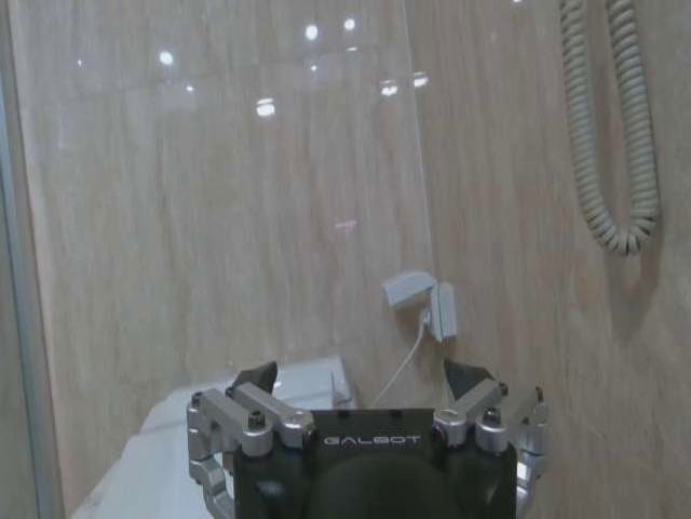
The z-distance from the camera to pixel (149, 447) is 0.56 m.
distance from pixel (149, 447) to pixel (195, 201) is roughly 0.51 m
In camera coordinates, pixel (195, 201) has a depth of 0.92 m.
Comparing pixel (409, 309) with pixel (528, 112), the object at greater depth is pixel (409, 309).
